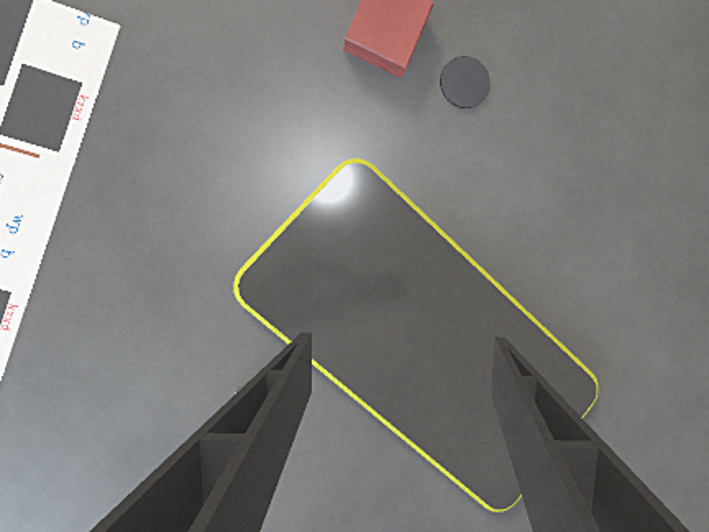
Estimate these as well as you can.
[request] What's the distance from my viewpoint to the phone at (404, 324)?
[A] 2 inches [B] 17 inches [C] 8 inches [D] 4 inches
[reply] C
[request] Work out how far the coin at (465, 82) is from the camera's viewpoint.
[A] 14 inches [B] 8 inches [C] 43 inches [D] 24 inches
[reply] B
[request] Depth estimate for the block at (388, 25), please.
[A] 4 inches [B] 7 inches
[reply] B
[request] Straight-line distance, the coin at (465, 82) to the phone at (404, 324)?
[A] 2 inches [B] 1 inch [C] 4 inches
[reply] C
